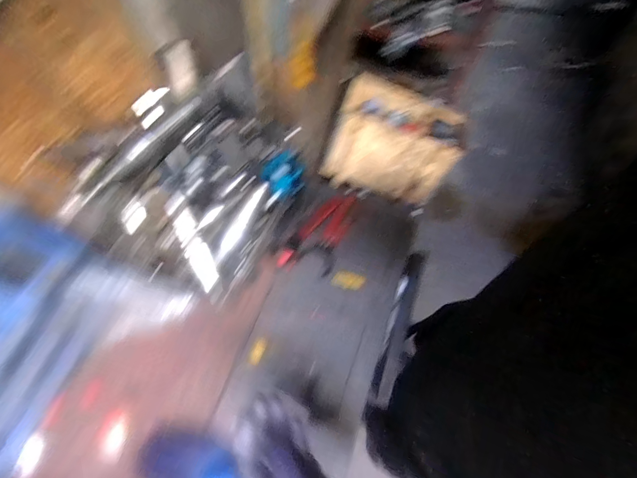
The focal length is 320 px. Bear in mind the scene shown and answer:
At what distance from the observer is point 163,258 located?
1.927 feet

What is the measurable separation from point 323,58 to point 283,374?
132.5cm

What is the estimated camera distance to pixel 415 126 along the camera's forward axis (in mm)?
1326

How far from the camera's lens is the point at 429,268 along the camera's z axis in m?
0.699

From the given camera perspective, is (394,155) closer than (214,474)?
No

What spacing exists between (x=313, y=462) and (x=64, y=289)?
1.452 feet

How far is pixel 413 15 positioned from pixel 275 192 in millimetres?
976

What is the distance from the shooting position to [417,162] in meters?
1.312

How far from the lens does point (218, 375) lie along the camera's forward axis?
0.547m

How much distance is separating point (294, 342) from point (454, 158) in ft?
3.336

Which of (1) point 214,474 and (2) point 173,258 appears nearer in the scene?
(1) point 214,474

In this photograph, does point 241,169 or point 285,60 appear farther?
point 241,169

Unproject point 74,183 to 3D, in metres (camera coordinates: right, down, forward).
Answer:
(-0.417, -0.096, 0.546)

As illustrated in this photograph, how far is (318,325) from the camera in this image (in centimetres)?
61.1

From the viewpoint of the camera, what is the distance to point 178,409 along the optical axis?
20.66 inches

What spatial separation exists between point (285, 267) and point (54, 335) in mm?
379

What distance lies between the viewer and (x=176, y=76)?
63.4cm

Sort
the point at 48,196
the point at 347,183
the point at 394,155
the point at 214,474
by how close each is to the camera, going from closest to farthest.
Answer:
1. the point at 214,474
2. the point at 48,196
3. the point at 394,155
4. the point at 347,183

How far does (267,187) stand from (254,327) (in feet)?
0.849

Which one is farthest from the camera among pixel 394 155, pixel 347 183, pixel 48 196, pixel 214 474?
pixel 347 183

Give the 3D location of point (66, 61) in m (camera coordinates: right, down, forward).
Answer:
(-0.411, -0.290, 0.521)

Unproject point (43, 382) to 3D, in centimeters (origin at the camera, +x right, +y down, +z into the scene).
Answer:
(-42.2, 22.0, 49.0)

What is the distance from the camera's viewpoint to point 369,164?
1369 millimetres
